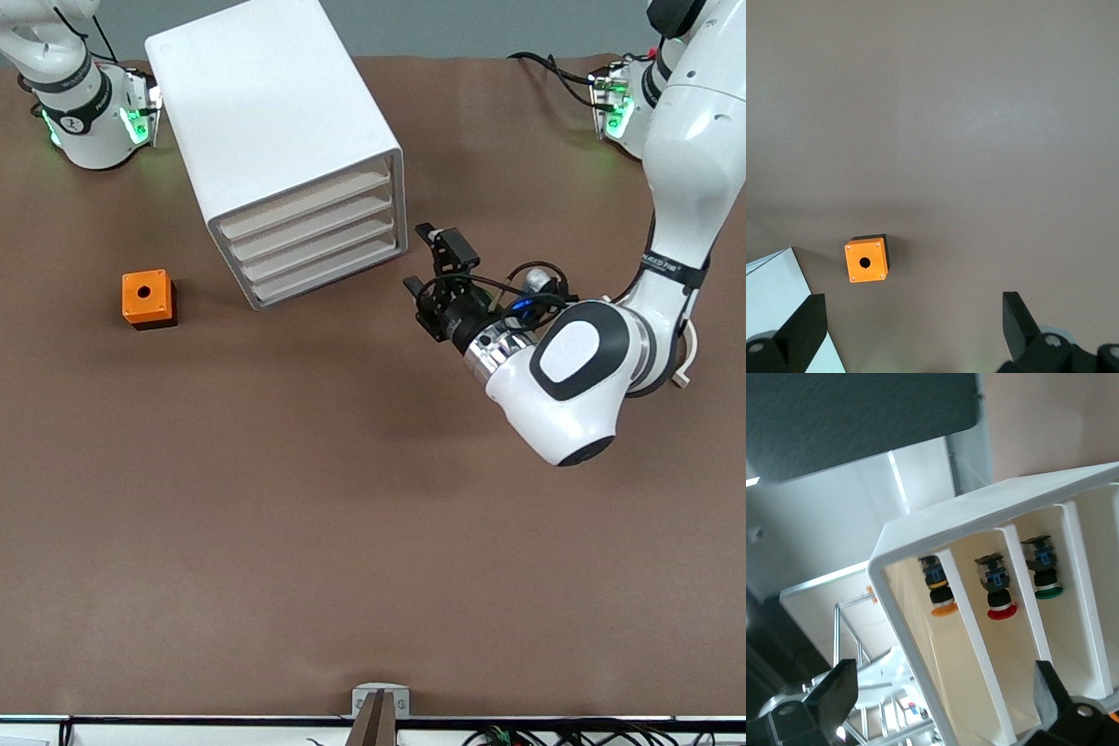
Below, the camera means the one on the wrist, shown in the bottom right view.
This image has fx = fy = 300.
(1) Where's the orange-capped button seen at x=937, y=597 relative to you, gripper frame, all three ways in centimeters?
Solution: Left by 2.2 centimeters, then up by 0.3 centimeters, then forward by 19.9 centimeters
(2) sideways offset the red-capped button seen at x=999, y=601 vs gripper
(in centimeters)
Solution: Right by 5.2 centimeters
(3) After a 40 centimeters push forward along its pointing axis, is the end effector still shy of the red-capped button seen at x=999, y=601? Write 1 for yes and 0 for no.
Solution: 0
